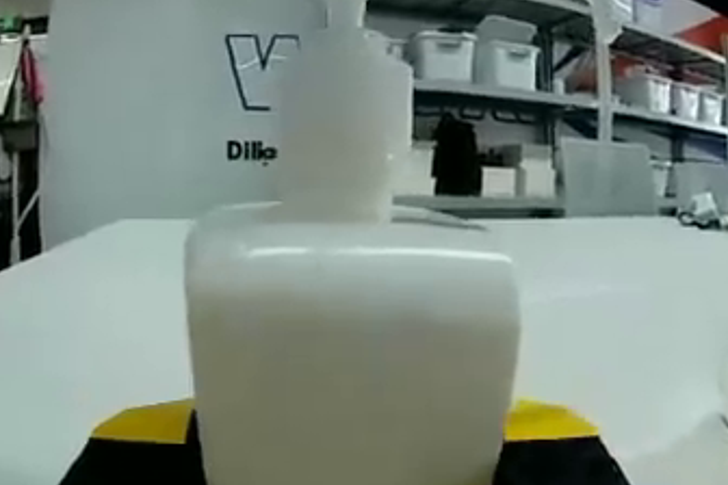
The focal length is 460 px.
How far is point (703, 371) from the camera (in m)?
0.23
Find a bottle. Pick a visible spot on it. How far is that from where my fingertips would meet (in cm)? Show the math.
Where the fingertips would meet: pixel (330, 379), depth ~ 12.4 cm
Bottle: pixel (352, 332), depth ~ 7.0 cm
Forward = object depth - fingertip depth = 7.0 - 12.4 = -5.4 cm
Right of the fingertips ~ 0.4 cm
Down from the fingertips ~ -3.0 cm
Straight-line distance = sqrt(forward**2 + right**2 + down**2) = sqrt((-5.4)**2 + 0.4**2 + (-3.0)**2) = 6.2 cm
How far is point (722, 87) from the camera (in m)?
2.70
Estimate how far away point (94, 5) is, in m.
2.23
